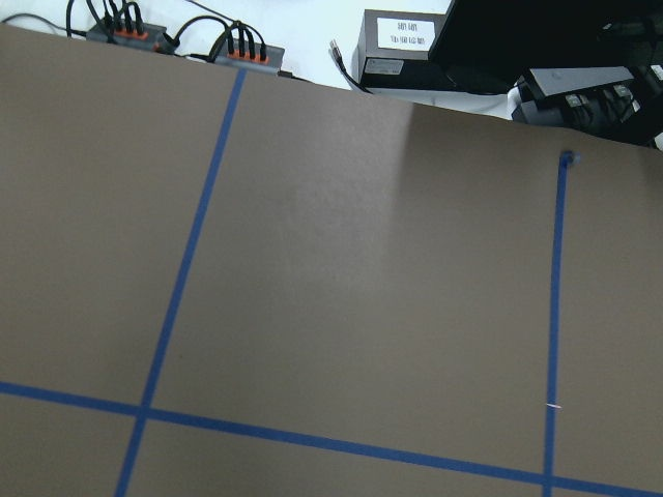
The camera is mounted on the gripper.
### What's the camera depth reading for point [164, 84] (centimeters)?
Roughly 56.2 cm

### Depth estimate for point [373, 255], please. I need it in centimeters.
Roughly 52.5 cm

### Point [196, 457] nearer to the lens than point [236, 134]?
Yes

### What depth does the camera see point [9, 472] at (centimeters)?
Roughly 43.3 cm

### depth of point [83, 284]
I need it in centimeters.
Roughly 48.8 cm

### Point [334, 249] — depth (centimeters)?
Roughly 52.3 cm

### Tell me how far it is between point [373, 255] and point [334, 249]. I need it in centimeters.
Roughly 4.4 cm

